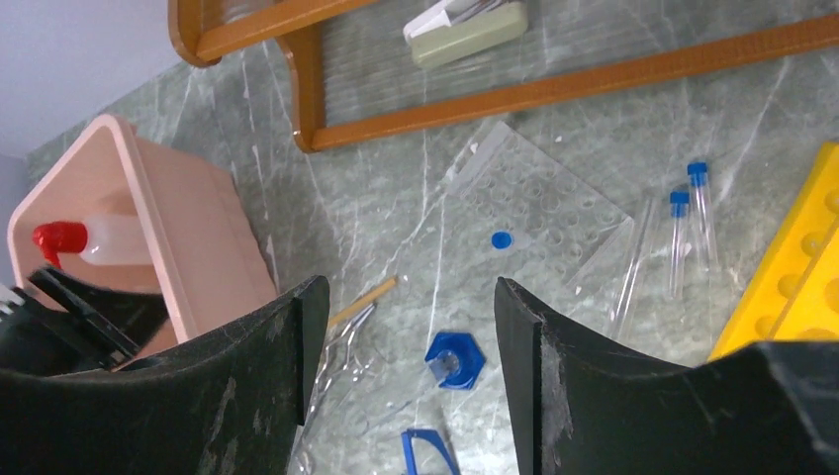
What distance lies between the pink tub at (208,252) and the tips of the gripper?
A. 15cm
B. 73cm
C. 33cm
C

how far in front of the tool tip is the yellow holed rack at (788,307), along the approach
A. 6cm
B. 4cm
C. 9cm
B

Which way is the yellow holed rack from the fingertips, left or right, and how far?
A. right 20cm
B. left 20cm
A

